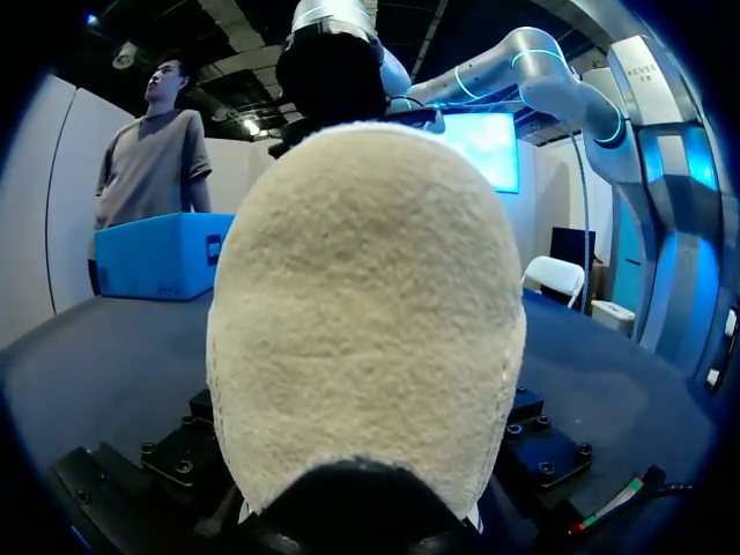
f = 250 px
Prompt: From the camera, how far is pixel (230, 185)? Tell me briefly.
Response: Roughly 213.2 centimeters.

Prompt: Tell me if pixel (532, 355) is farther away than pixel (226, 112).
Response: no

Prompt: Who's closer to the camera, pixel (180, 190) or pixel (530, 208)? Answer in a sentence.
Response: Pixel (180, 190) is nearer the lens.

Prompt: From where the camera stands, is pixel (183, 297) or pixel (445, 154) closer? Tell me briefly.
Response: Pixel (445, 154), it seems.

